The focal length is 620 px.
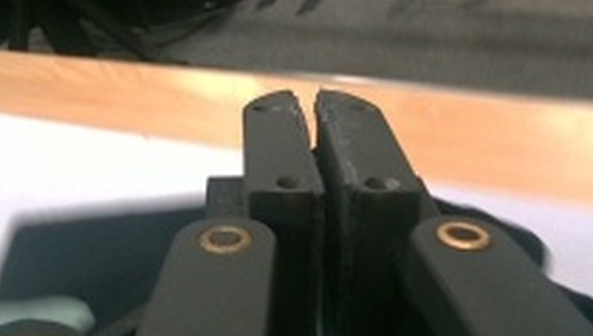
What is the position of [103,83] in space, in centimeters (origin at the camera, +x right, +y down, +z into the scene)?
(-18.7, -8.2, 58.2)

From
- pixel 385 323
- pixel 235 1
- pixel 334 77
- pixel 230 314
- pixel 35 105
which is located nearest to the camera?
pixel 230 314

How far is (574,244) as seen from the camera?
0.345 m

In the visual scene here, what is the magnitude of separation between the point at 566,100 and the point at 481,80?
190mm

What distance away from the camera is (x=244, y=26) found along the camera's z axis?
5.920ft

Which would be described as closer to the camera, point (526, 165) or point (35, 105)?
point (526, 165)

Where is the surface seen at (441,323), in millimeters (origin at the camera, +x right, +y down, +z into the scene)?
(16, 17, 68)

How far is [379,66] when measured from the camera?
5.139ft

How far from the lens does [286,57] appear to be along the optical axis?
1667 millimetres

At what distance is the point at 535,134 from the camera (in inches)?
16.98

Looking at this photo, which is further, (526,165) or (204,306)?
(526,165)

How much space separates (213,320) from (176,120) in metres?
0.473

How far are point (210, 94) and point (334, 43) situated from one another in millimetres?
1172

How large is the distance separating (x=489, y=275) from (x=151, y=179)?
40.1cm

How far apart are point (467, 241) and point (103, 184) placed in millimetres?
417

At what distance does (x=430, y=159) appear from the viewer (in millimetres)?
435

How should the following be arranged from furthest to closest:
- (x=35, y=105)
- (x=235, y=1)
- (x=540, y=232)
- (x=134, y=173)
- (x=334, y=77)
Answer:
1. (x=235, y=1)
2. (x=334, y=77)
3. (x=35, y=105)
4. (x=134, y=173)
5. (x=540, y=232)

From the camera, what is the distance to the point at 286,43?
1705 millimetres

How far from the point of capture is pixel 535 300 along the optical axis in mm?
65

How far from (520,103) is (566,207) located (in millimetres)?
114

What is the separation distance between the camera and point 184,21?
186.9 cm

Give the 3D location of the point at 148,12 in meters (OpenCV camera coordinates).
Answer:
(-0.447, -0.468, 1.818)

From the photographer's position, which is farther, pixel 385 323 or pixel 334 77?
pixel 334 77
